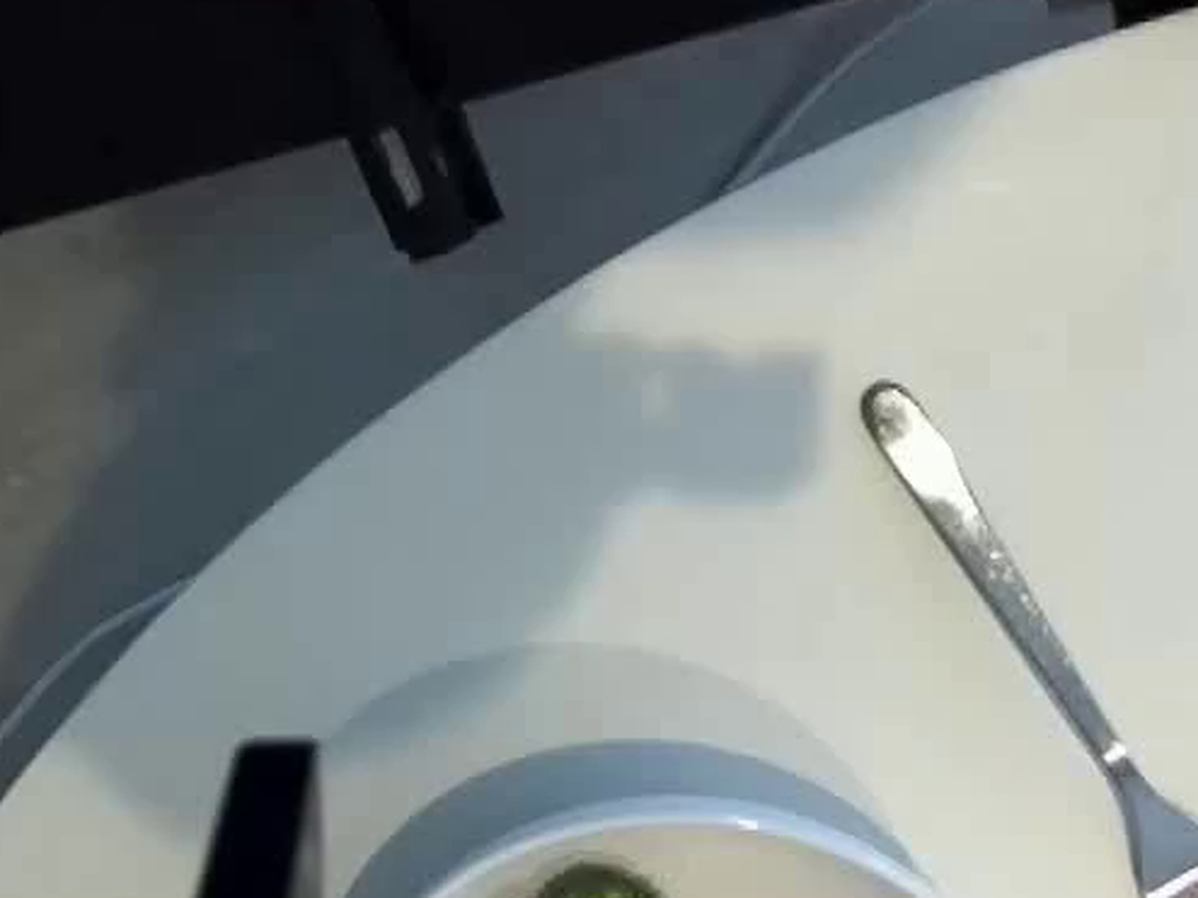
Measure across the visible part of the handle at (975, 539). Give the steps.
Actual size ≈ 12.2 cm
Opposite edges: (873, 385), (1132, 774)
Size in the image = √((1132 − 873)² + (774 − 385)²) = 467 px
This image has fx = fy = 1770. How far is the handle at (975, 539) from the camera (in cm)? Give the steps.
Distance = focal length × actual size / size in the image = 1770 × 12.2 / 467 = 46.2 cm
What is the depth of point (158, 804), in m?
0.48
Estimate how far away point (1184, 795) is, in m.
0.46
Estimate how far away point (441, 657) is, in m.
0.47
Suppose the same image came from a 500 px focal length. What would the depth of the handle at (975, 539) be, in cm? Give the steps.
Distance = focal length × actual size / size in the image = 500 × 12.2 / 467 = 13.1 cm
